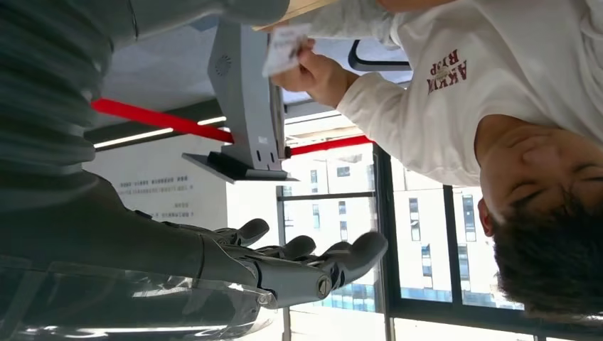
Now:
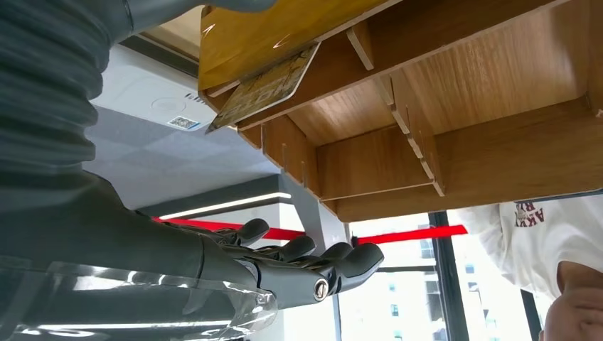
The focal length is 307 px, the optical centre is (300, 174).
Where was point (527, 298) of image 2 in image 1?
[449, 218]
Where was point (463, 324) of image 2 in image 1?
[393, 242]
